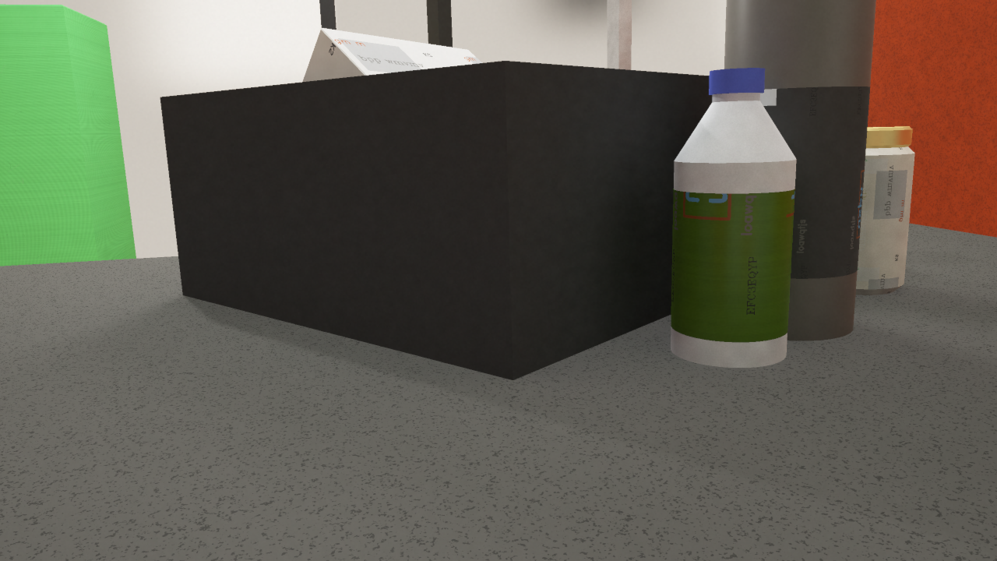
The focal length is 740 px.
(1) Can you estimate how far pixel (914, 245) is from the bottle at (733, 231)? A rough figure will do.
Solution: Roughly 51 centimeters
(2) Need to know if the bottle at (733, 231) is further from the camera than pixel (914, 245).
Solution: No
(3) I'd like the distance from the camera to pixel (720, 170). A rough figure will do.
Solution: Roughly 40 centimeters
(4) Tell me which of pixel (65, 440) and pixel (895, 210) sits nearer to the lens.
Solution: Pixel (65, 440)
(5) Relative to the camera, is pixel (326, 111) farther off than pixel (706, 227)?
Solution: Yes
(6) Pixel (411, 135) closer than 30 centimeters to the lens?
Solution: No
